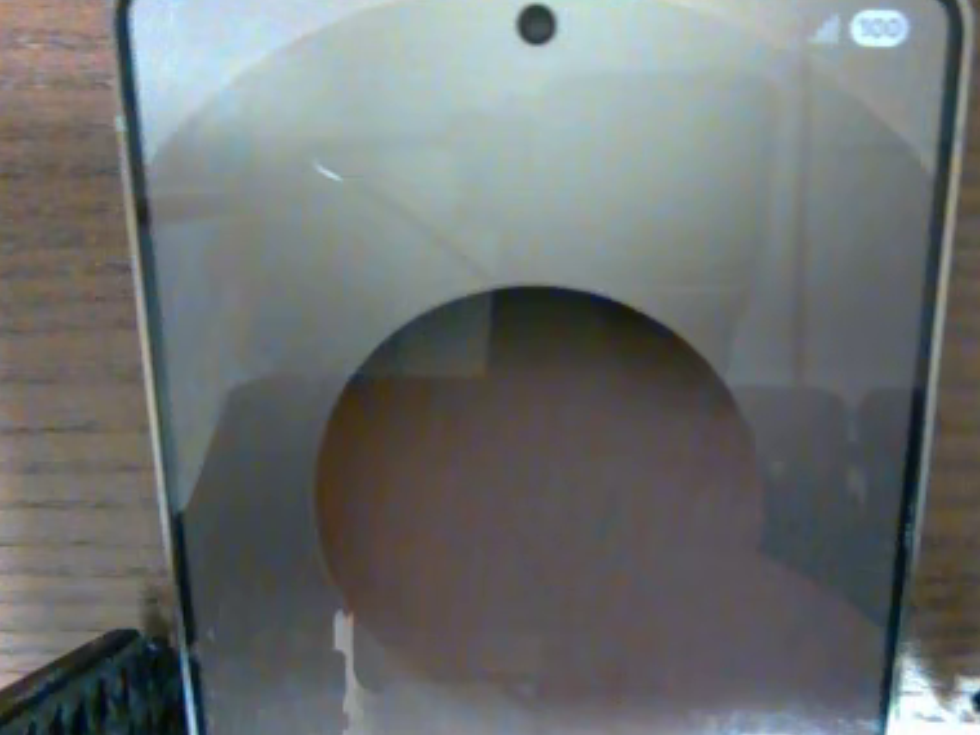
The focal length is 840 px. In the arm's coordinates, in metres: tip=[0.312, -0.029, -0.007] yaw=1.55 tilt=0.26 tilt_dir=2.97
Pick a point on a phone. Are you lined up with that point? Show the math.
Phone: at (537, 313)
Where the gripper would land: (587, 688)
Gap right in the image ≈ -0.005 m
Gap up in the image ≈ 0.043 m
Image right, in the arm's axes = (cos(yaw), sin(yaw)) = (cos(1.55), sin(1.55)) = (0.021, 1.000)
Image up, in the arm's axes = (-sin(yaw), cos(yaw)) = (-1.000, 0.021)
Move = gap right × image right + gap up × image up = -0.005 × (0.021, 1.000) + 0.043 × (-1.000, 0.021) = (-0.043, -0.004) m
Target = tip + move = (0.312, -0.029) + (-0.043, -0.004) = (0.269, -0.033) m
Distance to move = √((-0.043)² + (-0.004)²) = 0.043 m
Lined up (within 0.02 m)? 0.043 ≥ 0.02, so no
